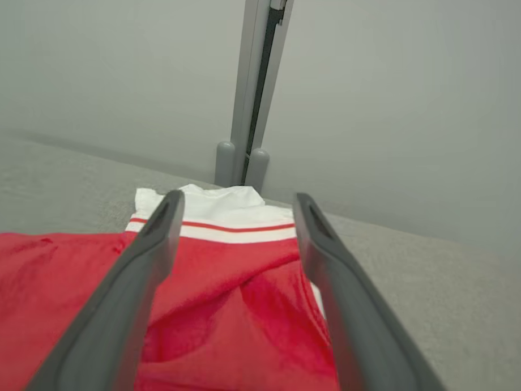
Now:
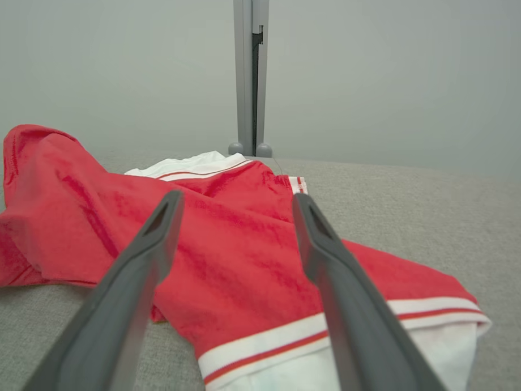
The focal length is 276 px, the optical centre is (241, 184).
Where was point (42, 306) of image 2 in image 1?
out of view
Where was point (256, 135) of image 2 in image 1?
[254, 137]
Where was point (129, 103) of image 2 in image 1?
[98, 69]
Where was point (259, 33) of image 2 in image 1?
[280, 9]
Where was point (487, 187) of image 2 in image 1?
out of view
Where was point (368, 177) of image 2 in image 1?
[395, 276]
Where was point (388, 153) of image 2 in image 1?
[405, 184]
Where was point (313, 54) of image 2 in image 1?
[345, 51]
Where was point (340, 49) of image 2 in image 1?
[382, 52]
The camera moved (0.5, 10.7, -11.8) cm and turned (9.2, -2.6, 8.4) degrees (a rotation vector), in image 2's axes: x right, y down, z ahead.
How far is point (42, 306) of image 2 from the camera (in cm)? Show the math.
In image 1: out of view, so can't triangulate
Depth ≈ 19.6 cm
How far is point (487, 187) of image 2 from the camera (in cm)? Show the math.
In image 1: out of view, so can't triangulate
Depth ≈ 32.5 cm
